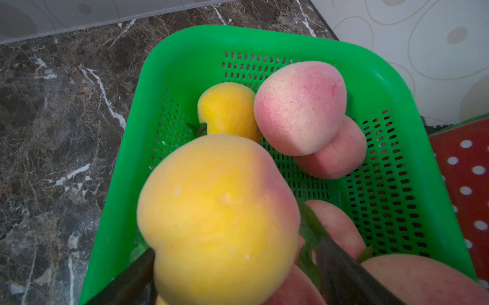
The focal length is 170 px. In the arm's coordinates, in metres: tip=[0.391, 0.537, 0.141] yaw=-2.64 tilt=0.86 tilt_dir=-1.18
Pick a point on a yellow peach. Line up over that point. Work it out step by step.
Yellow peach: pixel (219, 217)
Spot straight below the gripper: (244, 248)
Error right in the picture ≈ -0.014 m
Error up in the picture ≈ 0.014 m
Picture right, in the arm's axes = (cos(yaw), sin(yaw)) = (cos(-2.64), sin(-2.64)) = (-0.877, -0.481)
Picture up, in the arm's axes = (-sin(yaw), cos(yaw)) = (0.481, -0.877)
Move = error right × picture right + error up × picture up = -0.014 × (-0.877, -0.481) + 0.014 × (0.481, -0.877) = (0.019, -0.006) m
Target = tip + move = (0.391, 0.537) + (0.019, -0.006) = (0.410, 0.531) m
Distance to move = √(0.019² + (-0.006)²) = 0.01992 m
Already lined up (within 0.02 m)? 0.01992 < 0.02, so yes
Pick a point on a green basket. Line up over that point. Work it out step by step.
Green basket: pixel (393, 196)
Spot straight below the gripper: (244, 248)
Error right in the picture ≈ 0.158 m
Error up in the picture ≈ 0.039 m
Picture right, in the arm's axes = (cos(yaw), sin(yaw)) = (cos(-2.64), sin(-2.64)) = (-0.877, -0.481)
Picture up, in the arm's axes = (-sin(yaw), cos(yaw)) = (0.481, -0.877)
Move = error right × picture right + error up × picture up = 0.158 × (-0.877, -0.481) + 0.039 × (0.481, -0.877) = (-0.120, -0.110) m
Target = tip + move = (0.391, 0.537) + (-0.120, -0.110) = (0.271, 0.427) m
Distance to move = √((-0.120)² + (-0.110)²) = 0.163 m
Already lined up (within 0.02 m)? 0.163 ≥ 0.02, so no
